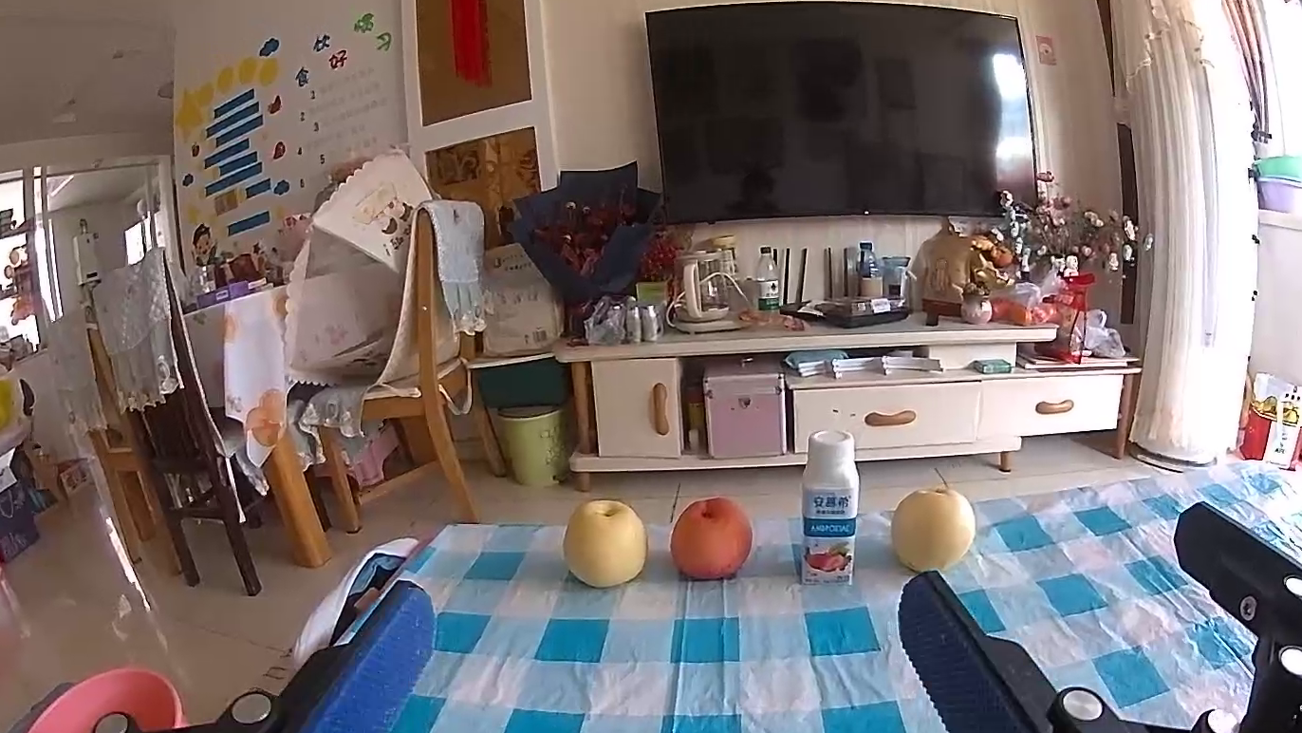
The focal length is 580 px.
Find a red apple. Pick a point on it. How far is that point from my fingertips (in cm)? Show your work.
Where the fingertips would meet: pixel (663, 571), depth ≈ 13.1 cm
Red apple: pixel (713, 535), depth ≈ 51.1 cm
Ahead = object depth - fingertip depth = 51.1 - 13.1 = 38.0 cm
Right of the fingertips ≈ 4.3 cm
Down from the fingertips ≈ 6.8 cm
Distance = sqrt(ahead^2 + right^2 + down^2) = sqrt(38.0^2 + 4.3^2 + 6.8^2) = 38.8 cm
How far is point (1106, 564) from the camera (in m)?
0.44
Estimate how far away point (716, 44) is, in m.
1.49
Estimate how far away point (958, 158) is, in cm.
151.0
